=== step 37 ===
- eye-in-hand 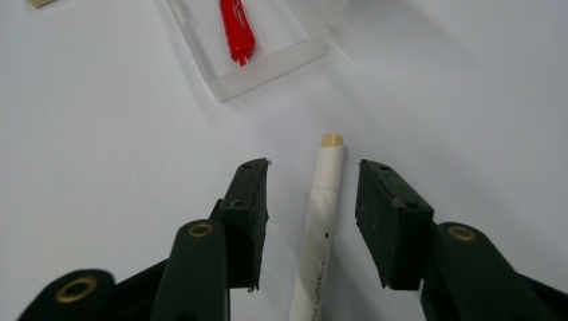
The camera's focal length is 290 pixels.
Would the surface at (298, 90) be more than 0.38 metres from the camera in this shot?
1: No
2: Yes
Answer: 1
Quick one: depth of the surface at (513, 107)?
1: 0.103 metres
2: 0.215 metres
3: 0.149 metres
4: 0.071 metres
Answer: 3
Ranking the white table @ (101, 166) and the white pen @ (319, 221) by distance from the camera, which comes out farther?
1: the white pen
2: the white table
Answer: 2
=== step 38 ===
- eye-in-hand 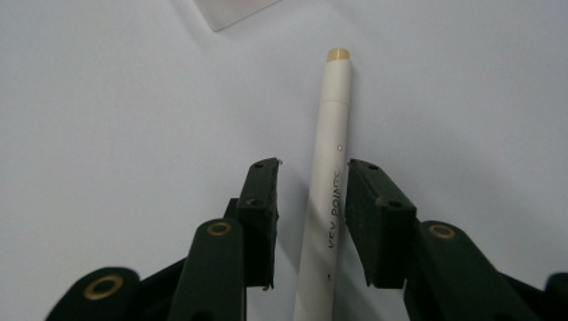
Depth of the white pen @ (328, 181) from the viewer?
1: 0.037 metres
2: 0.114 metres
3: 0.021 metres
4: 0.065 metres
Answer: 2
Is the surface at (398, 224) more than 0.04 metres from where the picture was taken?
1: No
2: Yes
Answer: 2
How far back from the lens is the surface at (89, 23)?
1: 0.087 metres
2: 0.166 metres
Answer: 2
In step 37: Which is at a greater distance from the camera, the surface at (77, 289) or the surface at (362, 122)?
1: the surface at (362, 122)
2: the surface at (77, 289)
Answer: 1
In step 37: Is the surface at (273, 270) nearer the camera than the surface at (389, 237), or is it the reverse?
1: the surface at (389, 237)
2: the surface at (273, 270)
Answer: 1
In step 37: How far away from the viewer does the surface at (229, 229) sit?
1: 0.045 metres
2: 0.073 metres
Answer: 2
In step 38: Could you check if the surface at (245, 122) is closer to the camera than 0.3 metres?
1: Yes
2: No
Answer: 1
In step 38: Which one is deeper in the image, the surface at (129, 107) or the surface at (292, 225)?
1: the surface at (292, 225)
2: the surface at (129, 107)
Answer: 2
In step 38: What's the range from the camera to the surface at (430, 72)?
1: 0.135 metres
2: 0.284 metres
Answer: 1
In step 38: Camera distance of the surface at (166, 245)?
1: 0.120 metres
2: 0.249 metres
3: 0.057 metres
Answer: 1
